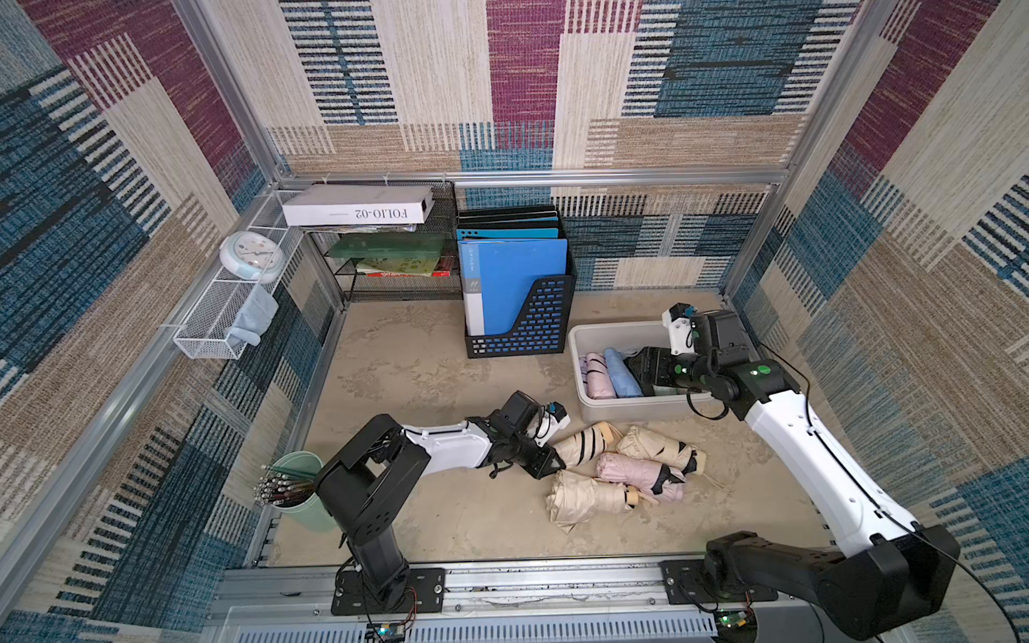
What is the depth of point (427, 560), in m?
0.791
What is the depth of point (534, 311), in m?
0.964
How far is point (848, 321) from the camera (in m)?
0.822
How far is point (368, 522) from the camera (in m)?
0.456
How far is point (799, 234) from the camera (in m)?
0.955
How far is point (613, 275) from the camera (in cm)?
123.4
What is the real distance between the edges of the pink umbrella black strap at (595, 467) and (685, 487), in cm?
18.5
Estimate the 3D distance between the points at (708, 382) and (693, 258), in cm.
70.5
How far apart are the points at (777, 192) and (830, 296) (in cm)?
29.2
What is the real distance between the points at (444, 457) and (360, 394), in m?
0.543
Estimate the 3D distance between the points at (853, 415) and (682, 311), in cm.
44.8
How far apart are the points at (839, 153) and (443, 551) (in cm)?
113.3
